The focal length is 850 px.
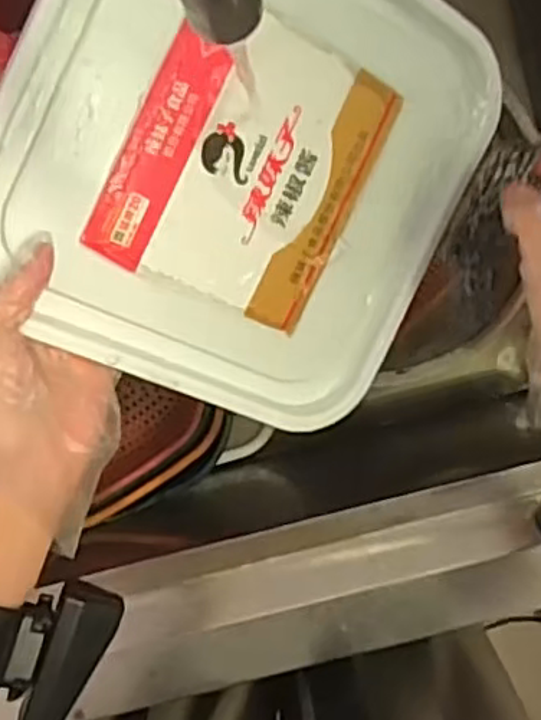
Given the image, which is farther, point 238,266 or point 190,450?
point 190,450

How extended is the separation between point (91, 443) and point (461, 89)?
0.28 metres

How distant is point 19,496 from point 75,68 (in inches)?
7.69

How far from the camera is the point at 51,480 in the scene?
0.39 metres

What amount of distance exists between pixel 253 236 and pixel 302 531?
19.1cm

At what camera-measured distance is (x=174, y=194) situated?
0.43 m

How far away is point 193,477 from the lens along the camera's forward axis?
2.177 feet

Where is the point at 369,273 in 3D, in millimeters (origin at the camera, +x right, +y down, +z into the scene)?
(56, -49, 483)

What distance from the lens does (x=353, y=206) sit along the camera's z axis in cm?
46.7

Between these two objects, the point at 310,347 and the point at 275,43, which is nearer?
the point at 275,43

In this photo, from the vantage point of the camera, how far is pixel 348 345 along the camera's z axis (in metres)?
0.49

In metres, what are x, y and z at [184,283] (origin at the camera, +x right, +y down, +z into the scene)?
(-0.044, -0.039, 0.441)

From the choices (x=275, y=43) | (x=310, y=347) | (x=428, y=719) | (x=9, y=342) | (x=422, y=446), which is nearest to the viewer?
(x=9, y=342)

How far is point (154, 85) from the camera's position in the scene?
0.41 metres

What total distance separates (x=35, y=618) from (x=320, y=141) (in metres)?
0.27

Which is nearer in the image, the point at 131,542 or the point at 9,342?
the point at 9,342

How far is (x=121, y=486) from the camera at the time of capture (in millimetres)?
642

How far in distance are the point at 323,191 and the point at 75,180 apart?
5.14 inches

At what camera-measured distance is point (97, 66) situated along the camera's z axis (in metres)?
0.40

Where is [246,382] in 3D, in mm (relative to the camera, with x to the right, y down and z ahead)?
(-13, 13, 470)

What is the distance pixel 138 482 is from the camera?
2.123 ft

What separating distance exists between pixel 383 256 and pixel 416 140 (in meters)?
0.07

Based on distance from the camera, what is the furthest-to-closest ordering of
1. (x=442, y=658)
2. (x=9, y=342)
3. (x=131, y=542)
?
(x=131, y=542) > (x=442, y=658) > (x=9, y=342)
